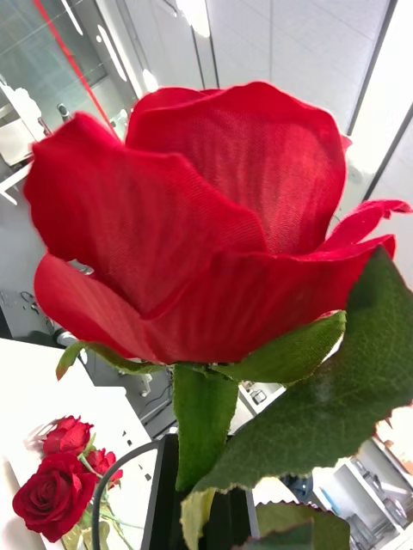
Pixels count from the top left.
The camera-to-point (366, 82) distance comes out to 2.23 m.
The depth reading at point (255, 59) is 3.10 m.
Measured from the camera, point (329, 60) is 2.40 m away.
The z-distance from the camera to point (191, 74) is 4.44 m.
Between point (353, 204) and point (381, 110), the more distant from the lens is point (353, 204).
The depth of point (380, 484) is 4.49 m.
